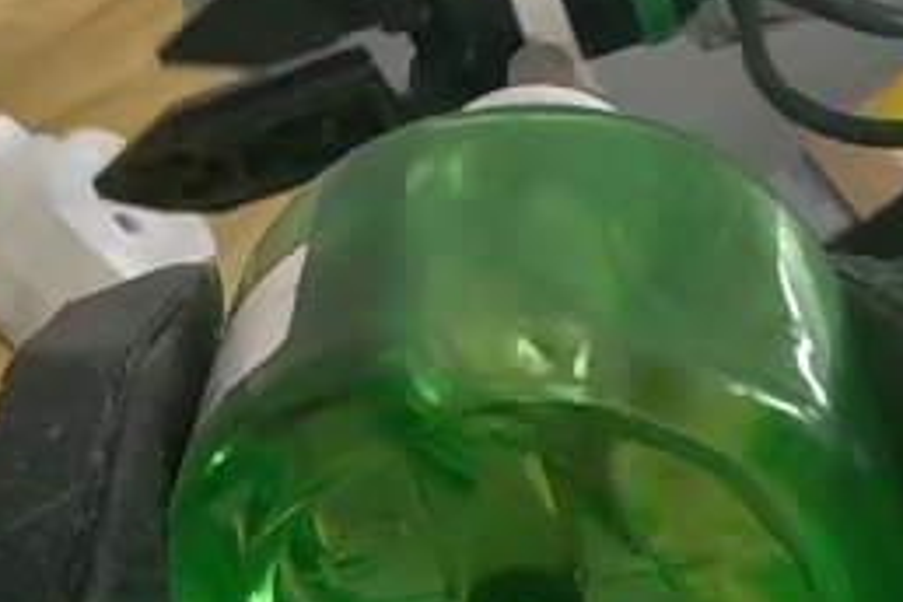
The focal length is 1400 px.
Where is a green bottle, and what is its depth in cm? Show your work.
Position in the image: (533, 477)
Endpoints: (183, 474), (894, 474)
Size in the image = 894 - 183 = 711 px
Real size ≈ 3.9 cm
Depth = focal length * real size / size in the image = 1400 * 3.9 / 711 = 7.7 cm
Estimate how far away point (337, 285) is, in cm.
8.2
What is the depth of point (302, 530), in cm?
7.8
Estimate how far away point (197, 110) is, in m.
0.301
